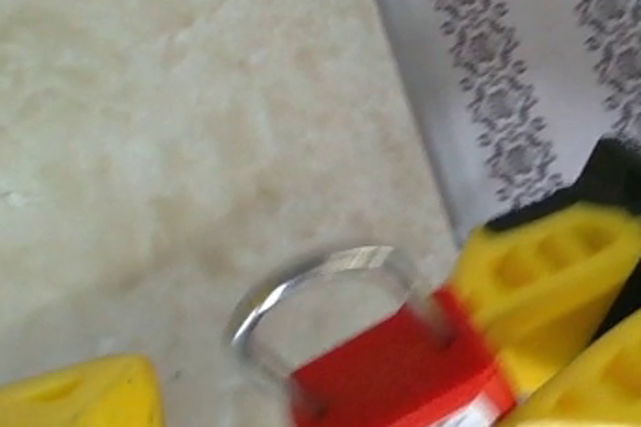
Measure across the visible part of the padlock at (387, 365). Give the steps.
Actual span ≈ 3.6 cm
Opposite edges: (291, 424), (466, 317)
Span in pixels = √((466 - 291)² + (424 - 317)²) = 205 px
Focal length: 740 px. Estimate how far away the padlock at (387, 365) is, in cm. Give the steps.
Depth = focal length · actual span / span in pixels = 740 · 3.6 / 205 = 13.0 cm
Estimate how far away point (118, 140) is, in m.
0.354
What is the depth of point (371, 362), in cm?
13.2
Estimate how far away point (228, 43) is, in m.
0.460
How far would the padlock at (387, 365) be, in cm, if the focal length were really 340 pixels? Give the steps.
Depth = focal length · actual span / span in pixels = 340 · 3.6 / 205 = 6.0 cm
